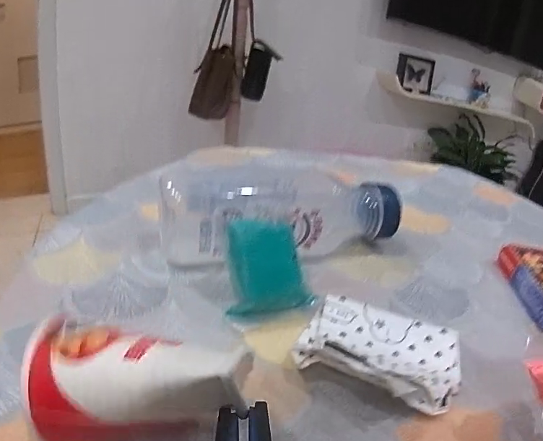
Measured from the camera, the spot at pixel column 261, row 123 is 6 feet away.
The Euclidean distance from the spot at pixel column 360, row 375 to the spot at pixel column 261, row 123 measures 6 feet.
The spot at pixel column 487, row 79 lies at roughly 7 feet from the camera.
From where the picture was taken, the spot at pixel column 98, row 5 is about 5 feet away.
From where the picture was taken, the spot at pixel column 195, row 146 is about 6 feet away.
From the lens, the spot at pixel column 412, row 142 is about 7 feet away.
